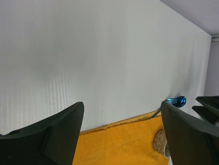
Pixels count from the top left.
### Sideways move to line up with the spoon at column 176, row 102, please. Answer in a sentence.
It's 17.7 centimetres to the right.

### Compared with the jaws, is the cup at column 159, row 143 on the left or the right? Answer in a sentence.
It's right for the cup at column 159, row 143.

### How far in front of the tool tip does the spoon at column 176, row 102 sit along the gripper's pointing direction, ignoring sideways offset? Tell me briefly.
18.3 centimetres ahead.

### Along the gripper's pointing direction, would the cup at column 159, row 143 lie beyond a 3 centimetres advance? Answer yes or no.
Yes.

